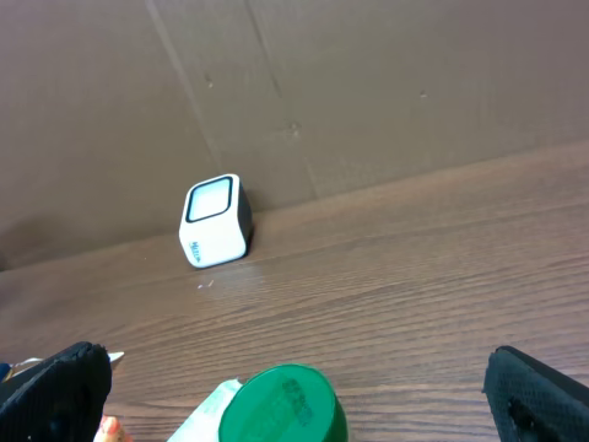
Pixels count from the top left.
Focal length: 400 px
Estimate depth: the spot at x=488, y=228.
I'd say 16.6 in.
how far away is the spot at x=319, y=300 from the camera in this shot
It's about 16.4 in away.
Work out whether the spot at x=233, y=399 or the spot at x=135, y=114 is the more distant one.
The spot at x=135, y=114 is the farther one.
Compare the depth of the spot at x=53, y=227 and the spot at x=533, y=371. Which is farther?
The farther one is the spot at x=53, y=227.
Looking at this photo, what's the depth of the spot at x=9, y=411?
2.6 in.
How distant is the spot at x=319, y=300 from the spot at x=488, y=228?
They're about 7.7 in apart.
